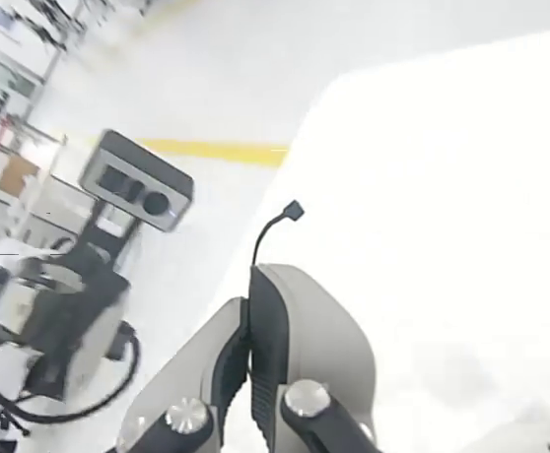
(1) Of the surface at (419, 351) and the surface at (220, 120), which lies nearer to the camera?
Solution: surface at (419, 351)
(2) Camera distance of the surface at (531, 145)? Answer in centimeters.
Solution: 35.4
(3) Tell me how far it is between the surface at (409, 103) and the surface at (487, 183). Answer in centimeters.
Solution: 14.4
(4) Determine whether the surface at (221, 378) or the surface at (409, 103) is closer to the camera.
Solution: surface at (221, 378)
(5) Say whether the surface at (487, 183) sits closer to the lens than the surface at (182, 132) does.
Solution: yes
